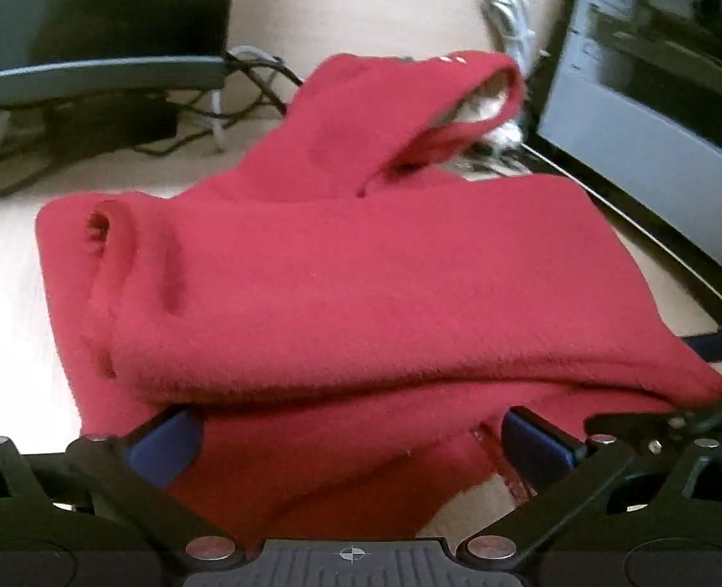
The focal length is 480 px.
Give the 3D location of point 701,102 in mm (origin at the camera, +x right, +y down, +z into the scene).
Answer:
(305, -168, 318)

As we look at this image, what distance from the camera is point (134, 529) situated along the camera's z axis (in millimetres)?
64

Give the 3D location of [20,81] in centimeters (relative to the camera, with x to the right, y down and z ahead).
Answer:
(-16.4, -10.1, 16.9)

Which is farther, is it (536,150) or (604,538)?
(536,150)

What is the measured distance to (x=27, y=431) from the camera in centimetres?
14.2

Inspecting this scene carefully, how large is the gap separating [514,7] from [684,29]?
0.192 metres

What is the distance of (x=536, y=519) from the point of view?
0.067 m

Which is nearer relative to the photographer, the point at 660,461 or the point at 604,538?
the point at 604,538

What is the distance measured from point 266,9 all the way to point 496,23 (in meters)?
0.255

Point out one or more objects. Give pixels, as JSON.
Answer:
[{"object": "red hoodie", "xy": [350, 282]}]

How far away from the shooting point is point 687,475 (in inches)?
2.69

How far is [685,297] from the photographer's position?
0.346 metres

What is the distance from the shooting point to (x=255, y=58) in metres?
0.377

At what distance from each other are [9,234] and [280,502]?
0.229 metres

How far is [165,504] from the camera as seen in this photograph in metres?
0.069

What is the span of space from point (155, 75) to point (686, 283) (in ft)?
1.455

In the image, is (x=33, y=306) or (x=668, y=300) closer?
(x=33, y=306)

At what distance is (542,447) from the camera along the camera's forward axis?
0.353ft
